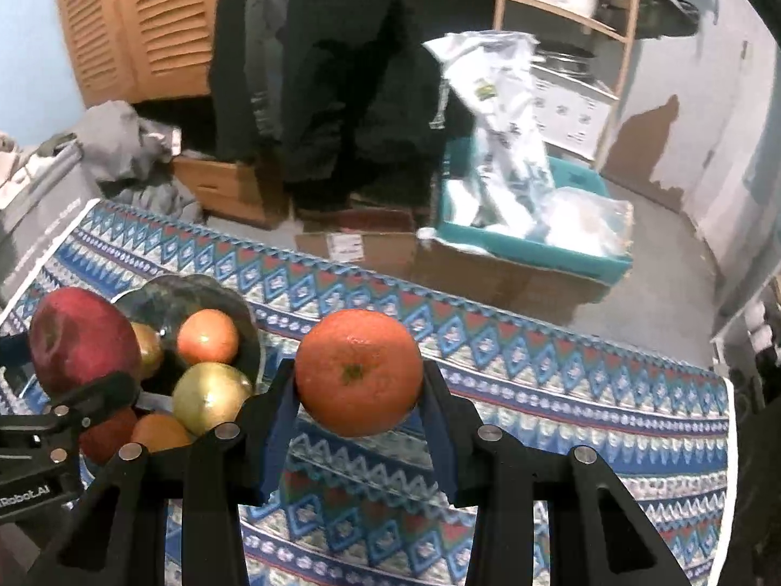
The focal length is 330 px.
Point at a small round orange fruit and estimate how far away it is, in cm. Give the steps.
Position in the image: (358, 365)
Endpoints: (295, 373), (422, 373)
Size in pixels = 422 - 295 = 127 px
Real size ~ 3.8 cm
Distance = focal length * real size / size in pixels = 330 * 3.8 / 127 = 9.9 cm
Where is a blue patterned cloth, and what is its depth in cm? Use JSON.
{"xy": [358, 547], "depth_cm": 20.8}
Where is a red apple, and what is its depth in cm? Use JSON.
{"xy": [79, 338], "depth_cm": 11.9}
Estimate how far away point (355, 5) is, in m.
0.360
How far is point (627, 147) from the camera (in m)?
1.087
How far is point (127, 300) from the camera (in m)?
0.324
